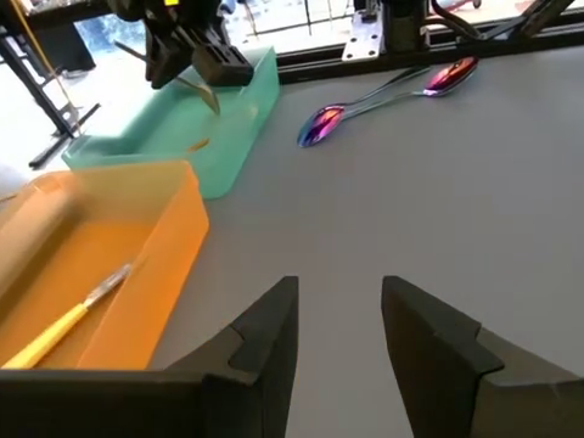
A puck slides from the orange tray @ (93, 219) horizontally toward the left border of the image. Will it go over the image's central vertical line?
no
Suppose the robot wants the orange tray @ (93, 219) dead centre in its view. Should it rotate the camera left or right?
left
